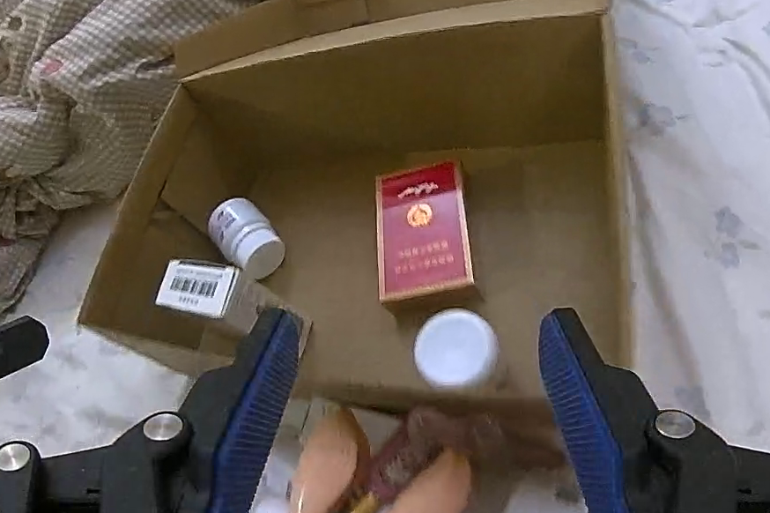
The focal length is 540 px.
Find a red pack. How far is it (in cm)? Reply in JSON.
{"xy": [423, 231], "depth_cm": 30.4}
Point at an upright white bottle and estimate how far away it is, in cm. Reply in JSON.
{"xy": [456, 350], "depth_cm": 23.4}
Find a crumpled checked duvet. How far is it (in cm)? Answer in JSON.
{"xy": [104, 33], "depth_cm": 37.7}
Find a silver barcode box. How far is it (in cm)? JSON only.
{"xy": [198, 288], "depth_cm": 26.9}
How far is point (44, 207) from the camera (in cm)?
45.8
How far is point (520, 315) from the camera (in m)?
0.28
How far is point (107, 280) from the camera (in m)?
0.28
